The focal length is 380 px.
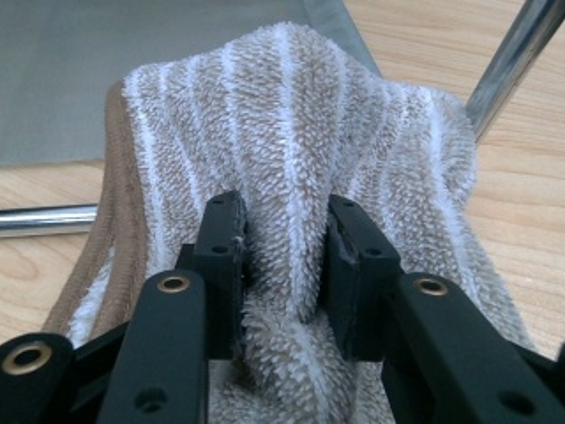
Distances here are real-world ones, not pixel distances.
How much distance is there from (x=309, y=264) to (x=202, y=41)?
169mm

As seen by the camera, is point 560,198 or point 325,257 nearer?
point 325,257

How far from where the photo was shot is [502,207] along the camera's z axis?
160 mm

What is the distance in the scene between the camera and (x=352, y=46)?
220mm

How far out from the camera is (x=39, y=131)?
157 millimetres

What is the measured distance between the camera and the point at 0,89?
17.0 cm

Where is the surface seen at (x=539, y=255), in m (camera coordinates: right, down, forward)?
(0.094, 0.016, 0.148)

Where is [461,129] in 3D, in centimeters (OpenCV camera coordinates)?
(4.9, -2.2, 10.9)

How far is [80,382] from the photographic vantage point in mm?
59

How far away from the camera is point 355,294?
0.076 meters

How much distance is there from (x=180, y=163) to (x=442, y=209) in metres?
0.067

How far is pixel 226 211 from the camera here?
84 millimetres

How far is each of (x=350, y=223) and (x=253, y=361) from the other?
0.118ft

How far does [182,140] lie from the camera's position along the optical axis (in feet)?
0.315

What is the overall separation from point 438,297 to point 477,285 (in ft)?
0.106

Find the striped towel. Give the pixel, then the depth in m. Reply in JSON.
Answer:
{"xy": [299, 133], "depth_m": 0.086}

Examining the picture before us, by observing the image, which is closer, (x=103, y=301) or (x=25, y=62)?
(x=103, y=301)
